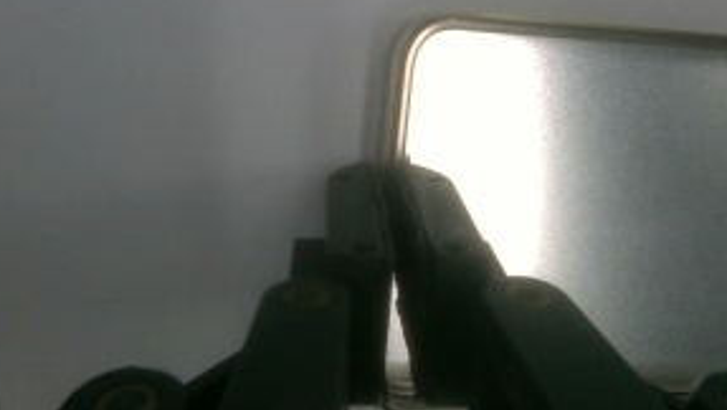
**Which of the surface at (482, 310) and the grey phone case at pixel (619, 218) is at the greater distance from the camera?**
The grey phone case at pixel (619, 218) is more distant.

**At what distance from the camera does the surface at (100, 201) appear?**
Maybe 102 mm.

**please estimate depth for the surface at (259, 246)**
The depth is 111 mm.

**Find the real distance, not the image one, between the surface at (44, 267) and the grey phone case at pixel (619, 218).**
That's roughly 119 mm.

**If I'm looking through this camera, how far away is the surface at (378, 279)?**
Depth: 73 mm.

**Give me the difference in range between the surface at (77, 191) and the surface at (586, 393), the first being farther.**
47 mm farther.

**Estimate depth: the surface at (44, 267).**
The surface at (44, 267) sits about 104 mm away.

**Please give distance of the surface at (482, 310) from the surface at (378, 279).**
My estimate is 14 mm.

